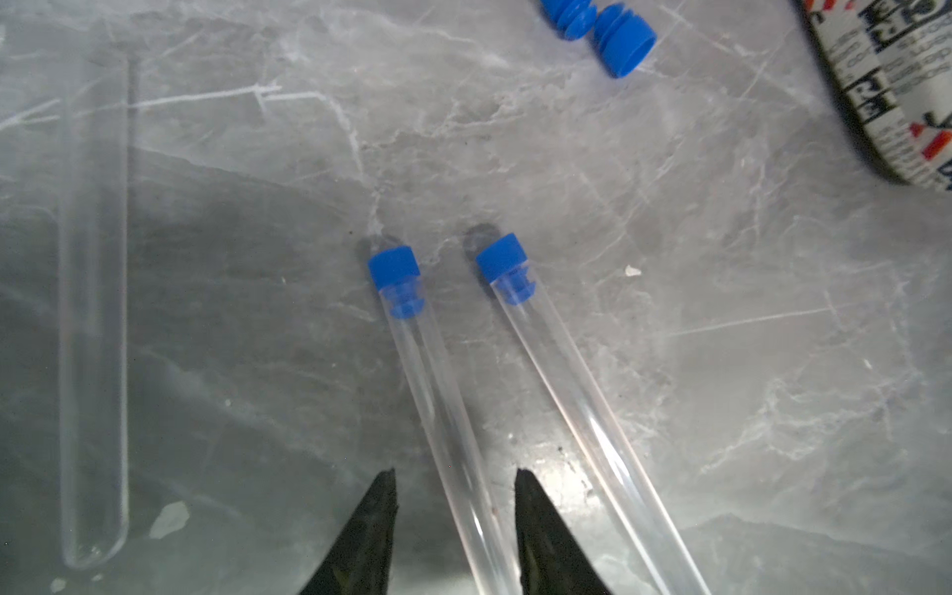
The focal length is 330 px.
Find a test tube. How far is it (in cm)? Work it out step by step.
Pixel: (649, 527)
Edge pixels: (573, 434), (612, 412)
Apparent size = sqrt((612 - 573)^2 + (434 - 412)^2) = 45 px
Actual size: about 1.6 cm
Depth = focal length * actual size / apparent size = 330 * 1.6 / 45 = 11.7 cm
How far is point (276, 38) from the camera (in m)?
0.121
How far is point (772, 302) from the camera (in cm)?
12.7
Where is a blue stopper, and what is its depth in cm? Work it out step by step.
Pixel: (570, 28)
Edge pixels: (551, 20), (595, 20)
Apparent size = 595 - 551 = 44 px
Actual size: about 1.6 cm
Depth = focal length * actual size / apparent size = 330 * 1.6 / 44 = 12.0 cm
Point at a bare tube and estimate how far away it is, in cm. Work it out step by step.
Pixel: (94, 459)
Edge pixels: (92, 56), (93, 566)
Apparent size = sqrt((93 - 92)^2 + (566 - 56)^2) = 510 px
Actual size: about 15.9 cm
Depth = focal length * actual size / apparent size = 330 * 15.9 / 510 = 10.3 cm
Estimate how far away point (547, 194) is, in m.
0.124
